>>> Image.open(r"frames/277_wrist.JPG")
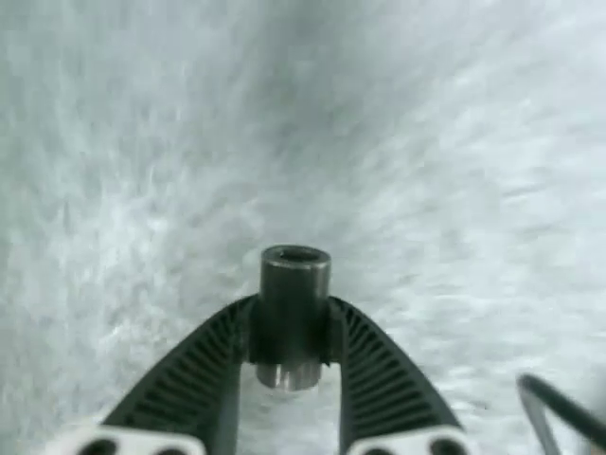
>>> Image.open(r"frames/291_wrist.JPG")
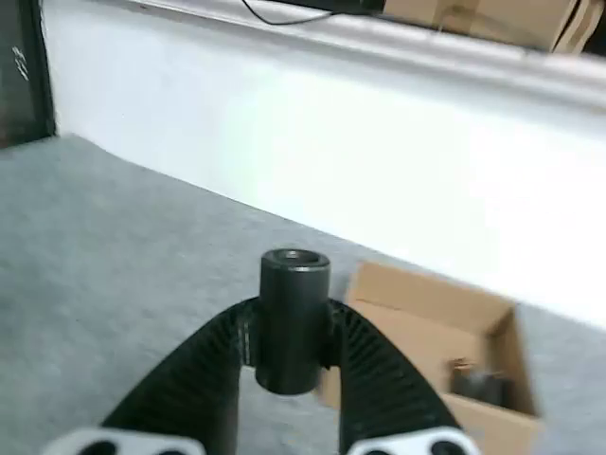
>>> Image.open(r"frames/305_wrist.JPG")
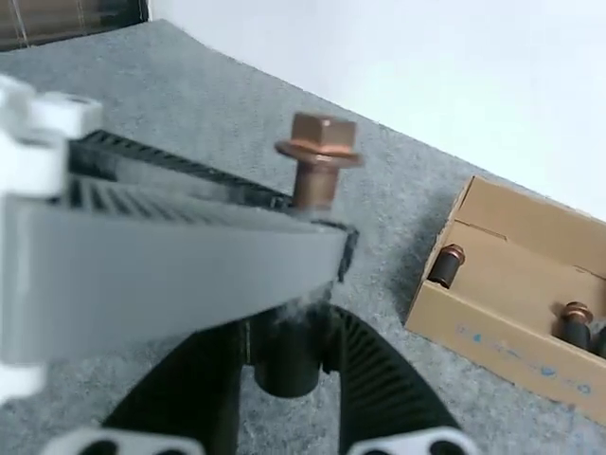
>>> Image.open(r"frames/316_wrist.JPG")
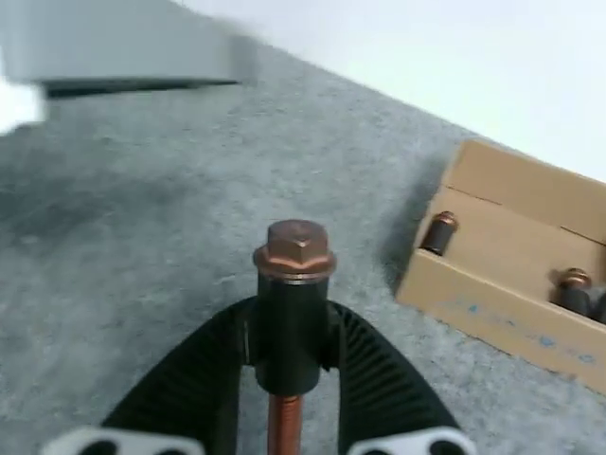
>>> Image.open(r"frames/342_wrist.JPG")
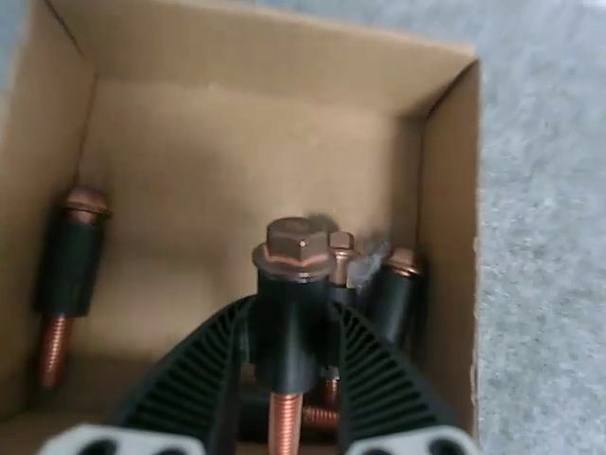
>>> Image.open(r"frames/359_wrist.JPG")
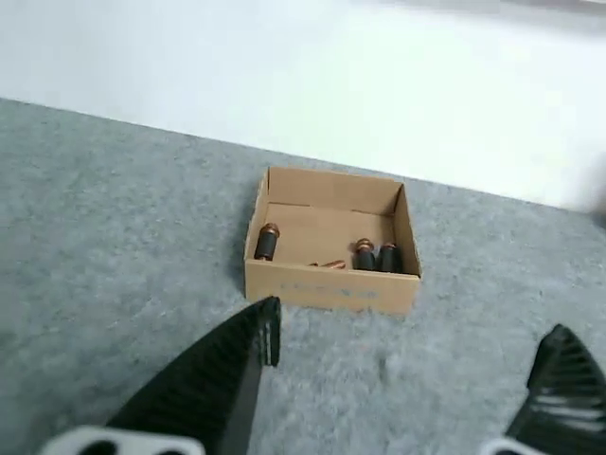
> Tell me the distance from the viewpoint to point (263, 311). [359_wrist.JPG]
115 millimetres
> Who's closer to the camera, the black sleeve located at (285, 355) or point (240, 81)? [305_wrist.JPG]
the black sleeve located at (285, 355)
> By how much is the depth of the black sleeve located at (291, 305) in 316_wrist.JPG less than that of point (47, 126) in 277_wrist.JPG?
84 millimetres
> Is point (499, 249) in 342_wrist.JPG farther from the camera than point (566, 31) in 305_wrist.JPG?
no
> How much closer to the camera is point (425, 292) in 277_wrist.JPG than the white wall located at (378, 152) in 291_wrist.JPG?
306 millimetres
